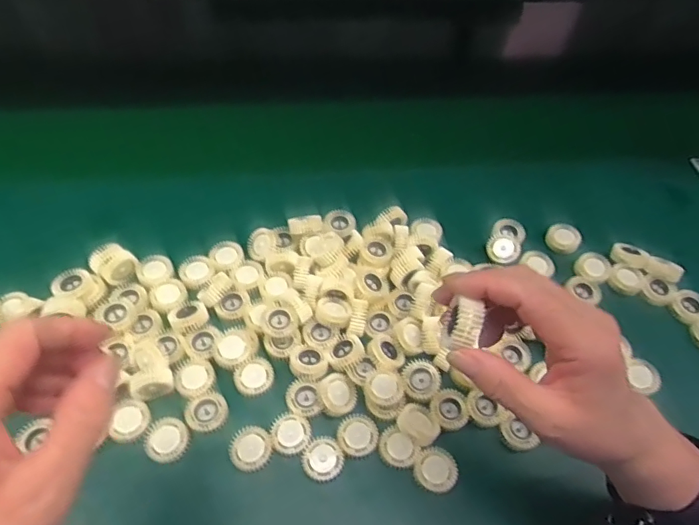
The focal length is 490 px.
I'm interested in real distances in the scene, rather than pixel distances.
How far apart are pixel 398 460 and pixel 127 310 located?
0.25 metres

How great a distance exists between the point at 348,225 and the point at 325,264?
0.07 m

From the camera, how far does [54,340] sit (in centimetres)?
20.8

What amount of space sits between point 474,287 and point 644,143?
433 millimetres

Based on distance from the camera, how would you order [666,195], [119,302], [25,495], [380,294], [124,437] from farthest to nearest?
[666,195] > [380,294] > [119,302] > [124,437] > [25,495]

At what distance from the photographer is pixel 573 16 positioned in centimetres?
212.1

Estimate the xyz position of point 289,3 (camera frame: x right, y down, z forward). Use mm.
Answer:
(-107, -458, 872)

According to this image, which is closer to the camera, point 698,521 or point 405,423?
point 698,521

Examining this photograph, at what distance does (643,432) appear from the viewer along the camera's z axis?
259 mm

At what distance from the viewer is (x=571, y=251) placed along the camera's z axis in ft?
1.62

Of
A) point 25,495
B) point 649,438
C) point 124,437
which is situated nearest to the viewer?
point 25,495

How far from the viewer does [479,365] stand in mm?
257

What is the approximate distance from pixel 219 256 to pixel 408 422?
0.751 ft

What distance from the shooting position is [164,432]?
0.36 metres

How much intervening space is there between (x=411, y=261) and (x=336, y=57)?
1.964 ft

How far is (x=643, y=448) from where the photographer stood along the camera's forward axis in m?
0.26

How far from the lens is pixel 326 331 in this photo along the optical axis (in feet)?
1.42

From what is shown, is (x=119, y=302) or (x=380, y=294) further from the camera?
(x=380, y=294)

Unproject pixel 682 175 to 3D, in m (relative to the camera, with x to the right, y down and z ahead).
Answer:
(0.369, -0.096, 0.545)

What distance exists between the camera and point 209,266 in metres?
0.46

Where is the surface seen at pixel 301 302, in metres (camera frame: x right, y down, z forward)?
(-0.041, 0.035, 0.425)

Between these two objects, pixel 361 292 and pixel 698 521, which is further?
pixel 361 292

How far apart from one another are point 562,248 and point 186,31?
32.74 inches
